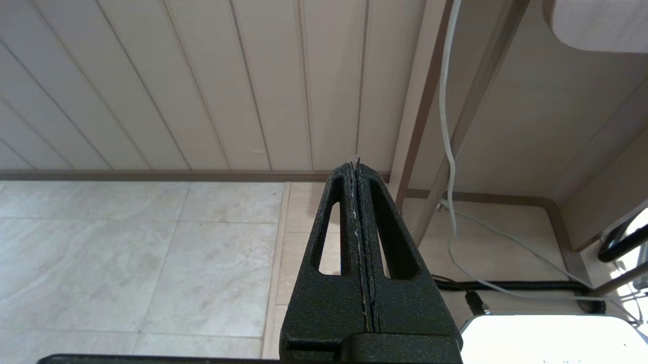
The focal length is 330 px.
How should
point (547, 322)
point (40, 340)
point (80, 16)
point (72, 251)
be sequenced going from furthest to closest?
1. point (72, 251)
2. point (40, 340)
3. point (80, 16)
4. point (547, 322)

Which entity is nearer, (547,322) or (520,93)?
(547,322)

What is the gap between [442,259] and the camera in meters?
0.843

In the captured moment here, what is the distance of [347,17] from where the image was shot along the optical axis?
1.987ft

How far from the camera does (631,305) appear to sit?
0.752 metres

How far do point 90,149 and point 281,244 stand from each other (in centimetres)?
60.2

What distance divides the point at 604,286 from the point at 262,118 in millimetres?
888

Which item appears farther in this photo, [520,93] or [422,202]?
[422,202]

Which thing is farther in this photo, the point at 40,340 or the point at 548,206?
the point at 548,206

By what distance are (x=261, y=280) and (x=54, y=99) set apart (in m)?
0.660

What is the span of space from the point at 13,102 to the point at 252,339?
0.809 meters

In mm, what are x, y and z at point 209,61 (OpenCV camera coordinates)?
(-247, -263, 687)

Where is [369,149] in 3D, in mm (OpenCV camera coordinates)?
(118, -101, 895)

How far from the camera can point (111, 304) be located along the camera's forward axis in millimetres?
790

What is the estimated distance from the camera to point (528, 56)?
581mm

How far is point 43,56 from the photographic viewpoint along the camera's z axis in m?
0.679

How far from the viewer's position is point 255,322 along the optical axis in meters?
0.754

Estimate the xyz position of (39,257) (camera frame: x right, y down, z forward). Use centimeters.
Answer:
(-78.0, 19.3, 87.4)

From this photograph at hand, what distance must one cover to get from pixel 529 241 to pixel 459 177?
245 millimetres

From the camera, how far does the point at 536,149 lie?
2.547 ft

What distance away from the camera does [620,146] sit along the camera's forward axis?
71.5 cm

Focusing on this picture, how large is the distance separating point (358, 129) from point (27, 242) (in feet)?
3.192

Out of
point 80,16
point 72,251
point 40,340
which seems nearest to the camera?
point 80,16
